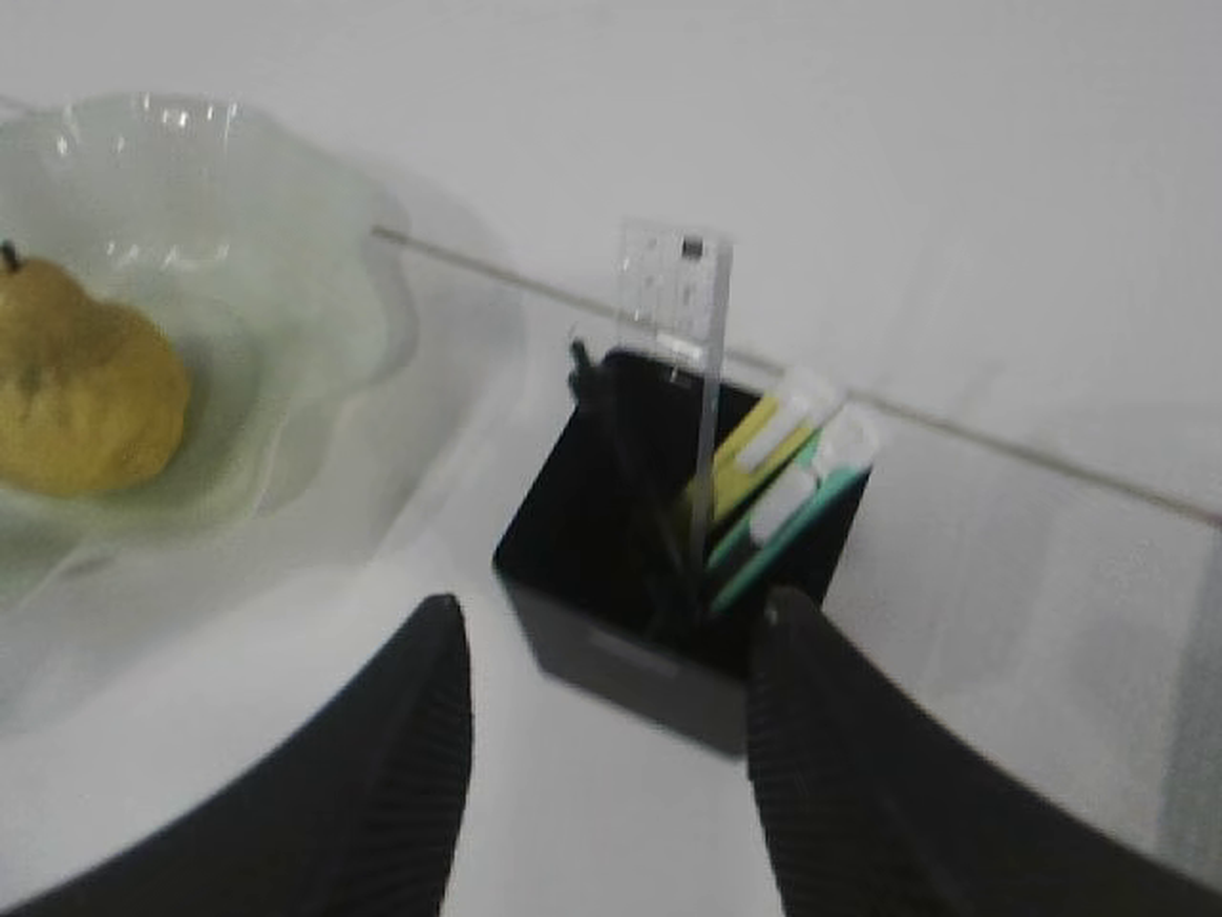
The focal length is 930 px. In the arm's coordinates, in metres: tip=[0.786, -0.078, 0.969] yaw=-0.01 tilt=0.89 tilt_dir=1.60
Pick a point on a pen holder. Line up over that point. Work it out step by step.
Pen holder: pixel (569, 564)
Going straight down, the gripper lands at: (627, 780)
Offset right in the picture ~ -0.014 m
Offset up in the picture ~ 0.049 m
Picture right, in the arm's axes = (cos(yaw), sin(yaw)) = (cos(-0.01), sin(-0.01)) = (1.000, -0.010)
Picture up, in the arm's axes = (-sin(yaw), cos(yaw)) = (0.010, 1.000)
Move = offset right * picture right + offset up * picture up = -0.014 * (1.000, -0.010) + 0.049 * (0.010, 1.000) = (-0.014, 0.049) m
New position = tip + move = (0.786, -0.078) + (-0.014, 0.049) = (0.772, -0.029) m
Distance to move = sqrt((-0.014)**2 + 0.049**2) = 0.051 m
Lined up to begin with (within 0.02 m)? 0.051 >= 0.02, so no
